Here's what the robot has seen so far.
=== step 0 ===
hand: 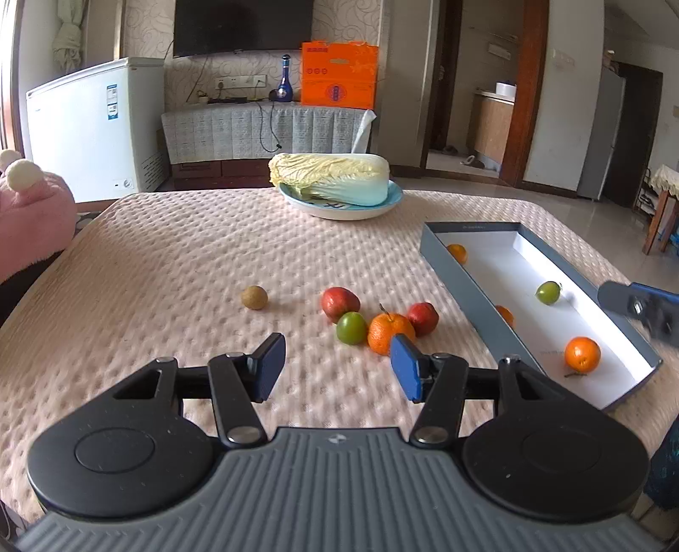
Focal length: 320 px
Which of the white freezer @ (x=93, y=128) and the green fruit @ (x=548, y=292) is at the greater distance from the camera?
the white freezer
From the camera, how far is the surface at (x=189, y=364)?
approx. 0.23 metres
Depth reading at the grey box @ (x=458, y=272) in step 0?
approx. 0.31 metres
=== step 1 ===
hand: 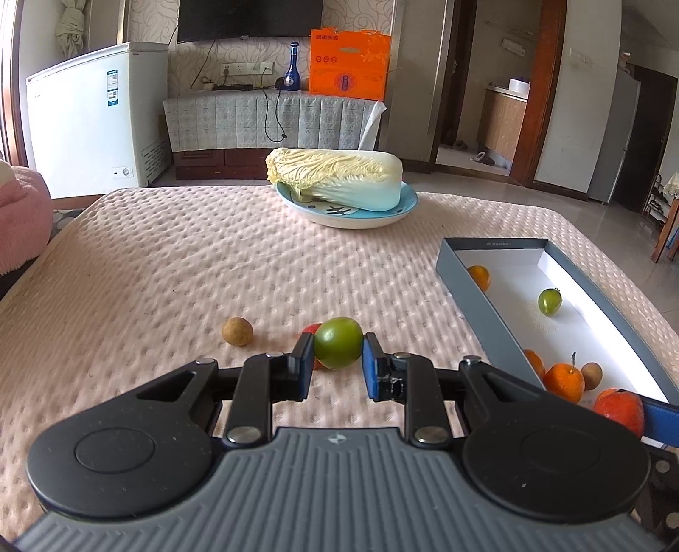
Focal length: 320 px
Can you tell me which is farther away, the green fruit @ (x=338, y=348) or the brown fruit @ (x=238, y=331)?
the brown fruit
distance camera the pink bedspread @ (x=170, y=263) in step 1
approx. 0.32 metres
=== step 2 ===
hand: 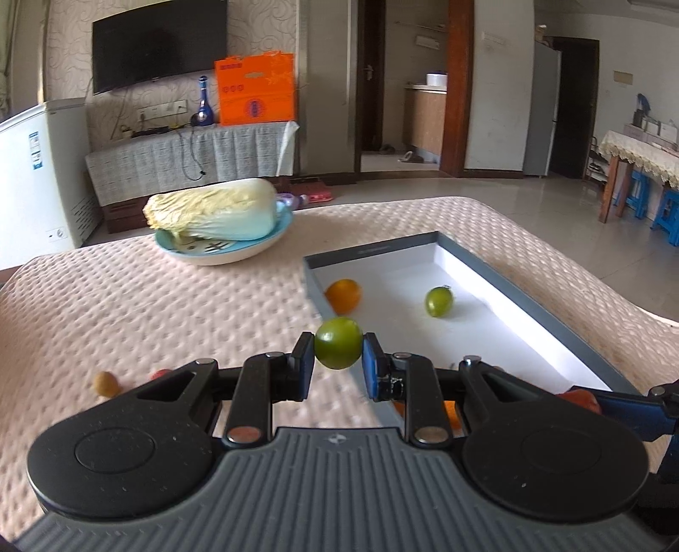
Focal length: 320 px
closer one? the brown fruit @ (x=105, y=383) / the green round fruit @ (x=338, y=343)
the green round fruit
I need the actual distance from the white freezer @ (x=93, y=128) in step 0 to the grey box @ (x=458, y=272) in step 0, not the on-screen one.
approx. 1.88 metres
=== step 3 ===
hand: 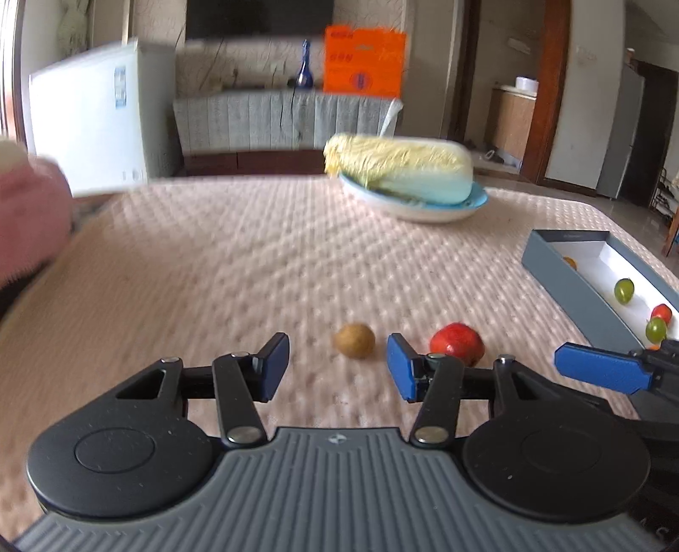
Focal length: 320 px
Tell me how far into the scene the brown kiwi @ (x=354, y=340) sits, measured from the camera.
approx. 0.19 metres
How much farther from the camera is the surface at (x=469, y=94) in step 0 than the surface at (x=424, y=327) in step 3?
2.80 metres
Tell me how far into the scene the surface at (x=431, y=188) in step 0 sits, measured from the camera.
approx. 2.16 metres
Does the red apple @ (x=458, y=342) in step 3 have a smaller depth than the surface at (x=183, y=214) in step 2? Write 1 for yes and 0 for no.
1
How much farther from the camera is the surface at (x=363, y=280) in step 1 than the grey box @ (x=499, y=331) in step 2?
0.05 metres
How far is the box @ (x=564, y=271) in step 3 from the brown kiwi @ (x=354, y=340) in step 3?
approx. 0.21 metres
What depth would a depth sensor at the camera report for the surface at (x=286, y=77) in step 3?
approx. 1.72 metres
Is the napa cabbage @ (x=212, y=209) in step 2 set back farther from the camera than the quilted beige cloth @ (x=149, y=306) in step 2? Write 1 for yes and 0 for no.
1
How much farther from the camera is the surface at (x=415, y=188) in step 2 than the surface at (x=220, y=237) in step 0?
1.90 metres
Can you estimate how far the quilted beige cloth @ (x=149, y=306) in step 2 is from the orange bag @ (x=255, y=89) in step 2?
approx. 1.47 metres
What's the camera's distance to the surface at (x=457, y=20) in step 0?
approx. 2.51 metres
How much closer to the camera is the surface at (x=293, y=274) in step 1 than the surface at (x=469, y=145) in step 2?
2.12 metres
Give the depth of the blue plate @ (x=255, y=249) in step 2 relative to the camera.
approx. 0.38 metres
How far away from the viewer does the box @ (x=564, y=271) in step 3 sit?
approx. 0.24 metres
